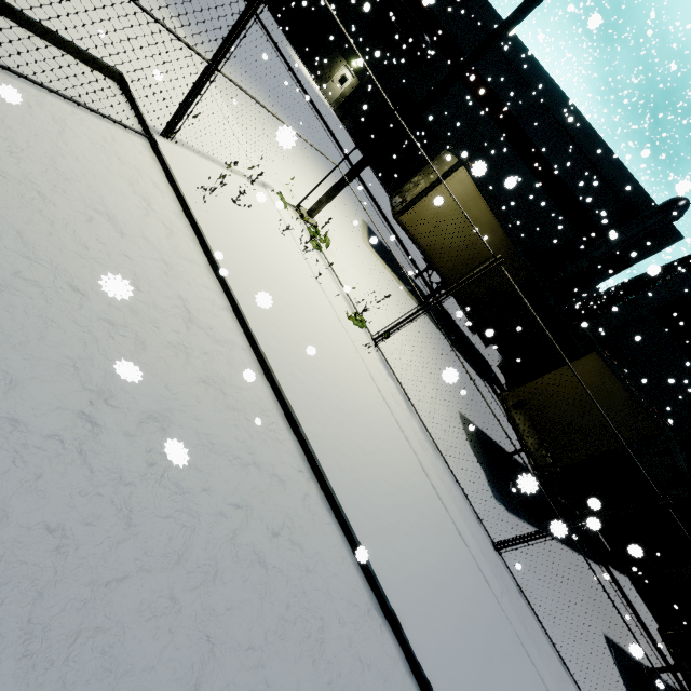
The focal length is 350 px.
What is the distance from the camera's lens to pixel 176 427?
3105 millimetres

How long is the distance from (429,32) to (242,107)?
21015 mm

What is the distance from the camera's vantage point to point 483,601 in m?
5.29

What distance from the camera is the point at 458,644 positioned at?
14.1 ft

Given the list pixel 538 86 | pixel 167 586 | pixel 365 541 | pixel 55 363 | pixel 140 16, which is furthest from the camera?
pixel 538 86

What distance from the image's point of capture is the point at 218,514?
297 centimetres

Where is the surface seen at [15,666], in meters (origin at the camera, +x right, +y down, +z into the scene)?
(-1.67, 1.63, 1.75)

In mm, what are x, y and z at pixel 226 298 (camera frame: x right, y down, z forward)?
(-1585, -624, 4590)

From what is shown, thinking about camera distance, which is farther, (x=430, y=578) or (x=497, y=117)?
(x=497, y=117)

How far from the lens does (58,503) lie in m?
2.21

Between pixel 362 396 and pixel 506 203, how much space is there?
21.0 metres

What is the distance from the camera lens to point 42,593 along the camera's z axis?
1948 millimetres

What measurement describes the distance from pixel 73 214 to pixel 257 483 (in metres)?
3.24

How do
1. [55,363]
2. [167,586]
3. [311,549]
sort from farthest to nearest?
[311,549], [55,363], [167,586]

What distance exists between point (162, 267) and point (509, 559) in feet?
27.7

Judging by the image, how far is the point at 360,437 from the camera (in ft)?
16.5

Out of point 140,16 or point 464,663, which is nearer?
point 464,663

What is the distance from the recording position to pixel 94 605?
6.85 ft

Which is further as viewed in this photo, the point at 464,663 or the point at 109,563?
the point at 464,663

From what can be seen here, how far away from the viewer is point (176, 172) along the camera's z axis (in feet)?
16.4

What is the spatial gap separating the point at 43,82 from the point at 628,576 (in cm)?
2965

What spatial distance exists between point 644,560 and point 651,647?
3.08 m

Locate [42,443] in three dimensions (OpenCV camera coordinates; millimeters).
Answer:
(-2017, 651, 2301)
